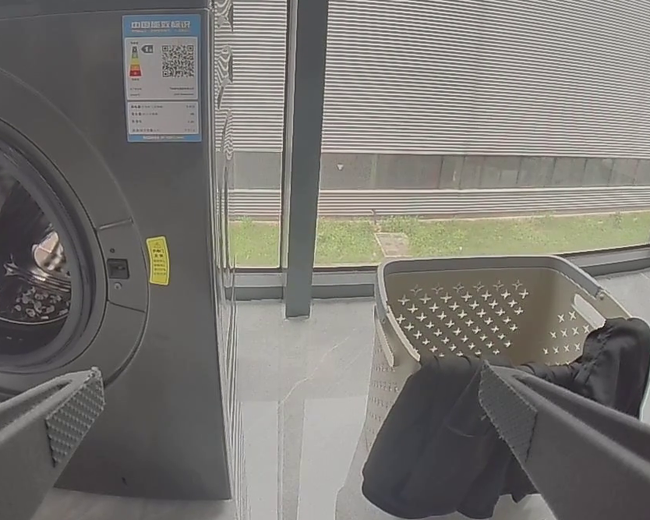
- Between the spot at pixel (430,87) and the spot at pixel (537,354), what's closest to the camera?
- The spot at pixel (537,354)
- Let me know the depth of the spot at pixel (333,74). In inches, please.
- Approximately 36.7 inches
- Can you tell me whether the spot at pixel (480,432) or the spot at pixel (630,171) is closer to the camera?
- The spot at pixel (480,432)
